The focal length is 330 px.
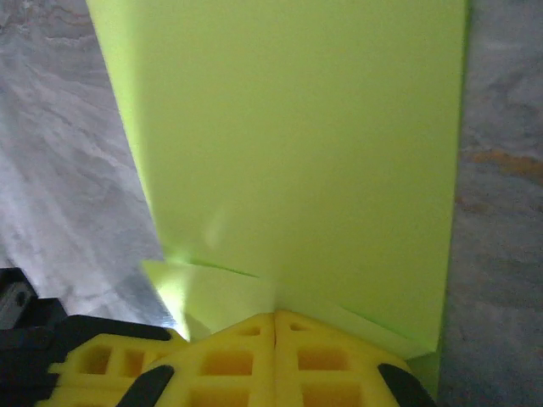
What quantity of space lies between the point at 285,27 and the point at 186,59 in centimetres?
3.4

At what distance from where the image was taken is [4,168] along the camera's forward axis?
12.24 inches

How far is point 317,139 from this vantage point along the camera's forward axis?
0.07 meters

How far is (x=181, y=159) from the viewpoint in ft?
0.33

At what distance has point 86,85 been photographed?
0.424ft

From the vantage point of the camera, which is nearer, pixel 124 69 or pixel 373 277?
pixel 373 277

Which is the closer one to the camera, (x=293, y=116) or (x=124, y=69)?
(x=293, y=116)

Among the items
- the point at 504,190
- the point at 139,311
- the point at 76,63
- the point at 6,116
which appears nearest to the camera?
the point at 504,190

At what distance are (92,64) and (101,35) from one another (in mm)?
15

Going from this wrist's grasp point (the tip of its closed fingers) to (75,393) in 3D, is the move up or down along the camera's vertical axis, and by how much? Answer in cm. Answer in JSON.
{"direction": "down", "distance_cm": 2.4}

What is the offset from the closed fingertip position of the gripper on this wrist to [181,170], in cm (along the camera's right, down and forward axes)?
(-3.0, -4.6, 1.0)

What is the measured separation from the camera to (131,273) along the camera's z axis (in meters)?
0.17

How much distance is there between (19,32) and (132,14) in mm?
113

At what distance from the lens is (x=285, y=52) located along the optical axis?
63 millimetres

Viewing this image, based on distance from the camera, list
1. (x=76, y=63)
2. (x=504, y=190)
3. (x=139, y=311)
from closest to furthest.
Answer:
(x=504, y=190)
(x=76, y=63)
(x=139, y=311)

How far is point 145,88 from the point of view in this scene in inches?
4.03

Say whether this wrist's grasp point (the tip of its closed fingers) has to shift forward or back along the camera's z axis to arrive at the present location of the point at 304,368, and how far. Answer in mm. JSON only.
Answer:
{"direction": "back", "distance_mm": 21}

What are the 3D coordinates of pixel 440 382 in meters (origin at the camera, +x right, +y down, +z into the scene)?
(0.033, 0.035, 0.065)

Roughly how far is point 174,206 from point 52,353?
64 mm

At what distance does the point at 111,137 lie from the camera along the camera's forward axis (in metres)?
0.13

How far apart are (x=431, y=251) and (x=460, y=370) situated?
2.4cm

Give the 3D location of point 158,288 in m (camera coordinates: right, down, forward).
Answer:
(-0.051, 0.038, 0.148)

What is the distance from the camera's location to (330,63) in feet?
0.19

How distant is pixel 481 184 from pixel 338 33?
3.3cm

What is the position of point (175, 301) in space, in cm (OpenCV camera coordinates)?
(-4.1, 4.1, 14.0)

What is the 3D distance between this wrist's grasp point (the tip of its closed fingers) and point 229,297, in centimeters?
2.2

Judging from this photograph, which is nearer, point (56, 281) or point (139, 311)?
point (139, 311)
